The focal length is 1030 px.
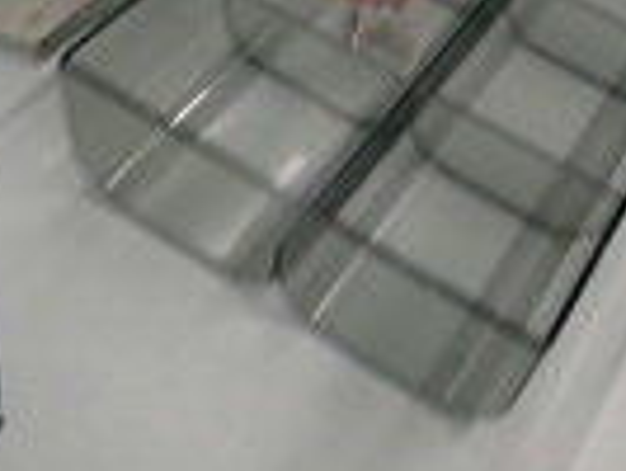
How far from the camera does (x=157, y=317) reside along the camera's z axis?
246 millimetres

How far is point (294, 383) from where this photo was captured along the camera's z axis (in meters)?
0.240

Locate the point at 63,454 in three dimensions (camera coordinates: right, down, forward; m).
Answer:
(-0.052, 0.046, 0.227)

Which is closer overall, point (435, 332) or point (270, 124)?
point (435, 332)

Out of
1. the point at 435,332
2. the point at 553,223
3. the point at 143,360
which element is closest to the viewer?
the point at 435,332

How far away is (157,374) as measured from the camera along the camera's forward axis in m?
0.238

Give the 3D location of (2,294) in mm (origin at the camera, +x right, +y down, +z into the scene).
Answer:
(-71, 13, 245)

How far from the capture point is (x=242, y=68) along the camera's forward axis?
28.8 centimetres

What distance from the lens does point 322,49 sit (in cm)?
26.8

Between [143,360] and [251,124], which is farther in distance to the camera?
[251,124]

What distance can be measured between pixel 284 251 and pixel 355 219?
0.137 feet

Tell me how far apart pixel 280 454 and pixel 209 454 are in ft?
0.050

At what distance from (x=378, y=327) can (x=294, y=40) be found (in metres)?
0.086

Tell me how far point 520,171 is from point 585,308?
0.039 metres

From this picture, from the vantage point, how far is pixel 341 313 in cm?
23.5

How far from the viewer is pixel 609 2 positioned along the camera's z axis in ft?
1.048

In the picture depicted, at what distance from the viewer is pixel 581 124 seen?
11.44 inches

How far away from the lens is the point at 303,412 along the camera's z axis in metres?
0.237

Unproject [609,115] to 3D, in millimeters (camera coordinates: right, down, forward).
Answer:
(87, -35, 292)

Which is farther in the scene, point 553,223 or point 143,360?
point 553,223

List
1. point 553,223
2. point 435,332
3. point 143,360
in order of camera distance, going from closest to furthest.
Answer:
point 435,332 < point 143,360 < point 553,223

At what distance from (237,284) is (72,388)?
4.5 cm
